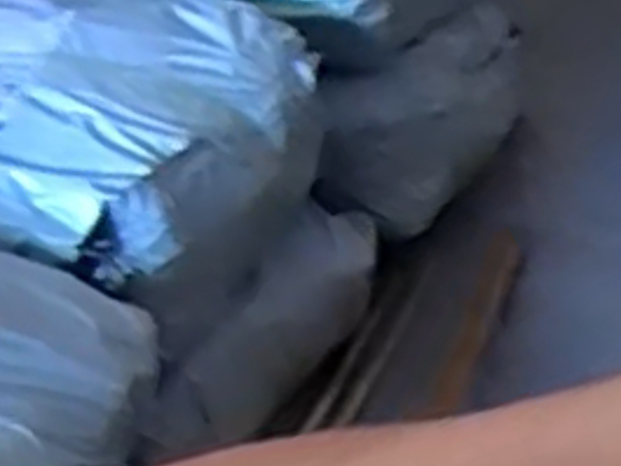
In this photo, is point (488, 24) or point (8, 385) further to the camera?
point (488, 24)

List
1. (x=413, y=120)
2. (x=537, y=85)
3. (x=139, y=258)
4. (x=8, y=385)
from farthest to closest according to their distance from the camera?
(x=537, y=85)
(x=413, y=120)
(x=139, y=258)
(x=8, y=385)

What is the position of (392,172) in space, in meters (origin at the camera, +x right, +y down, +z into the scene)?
(0.071, -0.052, 1.246)

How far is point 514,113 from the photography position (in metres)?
1.348

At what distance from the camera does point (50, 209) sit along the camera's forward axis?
1023 millimetres

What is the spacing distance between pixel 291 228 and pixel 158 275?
0.140 meters

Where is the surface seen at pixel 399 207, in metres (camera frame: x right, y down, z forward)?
(0.078, -0.023, 1.269)

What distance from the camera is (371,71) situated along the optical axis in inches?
48.41

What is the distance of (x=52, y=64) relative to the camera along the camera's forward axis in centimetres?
107.7

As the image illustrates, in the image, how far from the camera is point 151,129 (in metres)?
1.046

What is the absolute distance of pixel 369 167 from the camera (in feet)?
4.067

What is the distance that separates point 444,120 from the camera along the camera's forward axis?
1.227 m

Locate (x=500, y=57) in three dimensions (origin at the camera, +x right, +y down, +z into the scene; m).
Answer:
(0.173, -0.160, 1.311)

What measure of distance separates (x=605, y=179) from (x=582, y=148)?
0.040 meters

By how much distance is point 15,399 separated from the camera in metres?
0.893

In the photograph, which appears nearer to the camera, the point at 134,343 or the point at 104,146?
the point at 134,343

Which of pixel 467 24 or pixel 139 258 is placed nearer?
pixel 139 258

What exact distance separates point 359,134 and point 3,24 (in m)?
0.299

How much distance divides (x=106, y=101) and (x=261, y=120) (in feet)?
0.375

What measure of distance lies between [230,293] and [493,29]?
1.245 ft

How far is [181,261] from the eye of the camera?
3.396ft

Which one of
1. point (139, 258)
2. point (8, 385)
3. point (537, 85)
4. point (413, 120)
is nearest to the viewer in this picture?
point (8, 385)

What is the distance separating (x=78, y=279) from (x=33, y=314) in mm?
46
